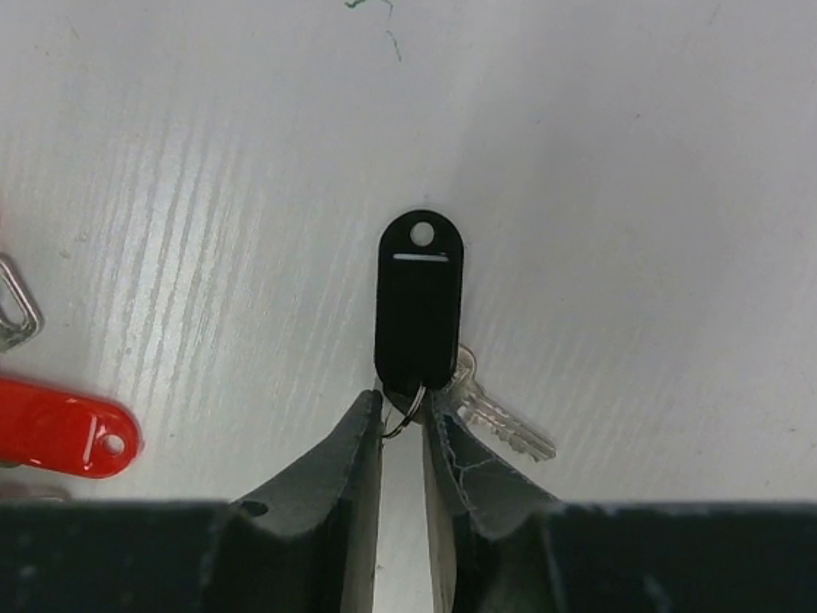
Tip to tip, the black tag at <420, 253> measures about 4.8 cm.
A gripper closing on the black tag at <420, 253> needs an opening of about 2.2 cm.
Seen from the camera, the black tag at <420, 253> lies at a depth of 14.7 cm.
